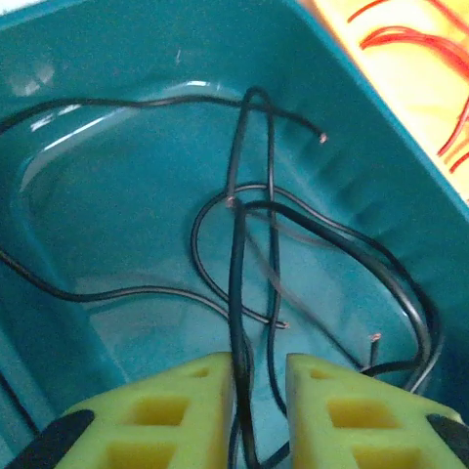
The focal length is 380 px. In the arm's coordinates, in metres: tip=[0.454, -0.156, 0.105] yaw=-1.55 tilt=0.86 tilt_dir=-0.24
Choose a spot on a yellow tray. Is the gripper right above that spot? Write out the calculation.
Yellow tray: at (410, 93)
Going straight down, the gripper lands at: (204, 373)
Gap right in the image ≈ 0.133 m
Gap up in the image ≈ 0.182 m
Image right, in the arm's axes = (cos(yaw), sin(yaw)) = (cos(-1.55), sin(-1.55)) = (0.021, -1.000)
Image up, in the arm's axes = (-sin(yaw), cos(yaw)) = (1.000, 0.021)
Move = gap right × image right + gap up × image up = 0.133 × (0.021, -1.000) + 0.182 × (1.000, 0.021) = (0.185, -0.129) m
Target = tip + move = (0.454, -0.156) + (0.185, -0.129) = (0.639, -0.285) m
Length of the move = √(0.185² + (-0.129)²) = 0.226 m
Lined up (within 0.02 m)? 0.226 ≥ 0.02, so no
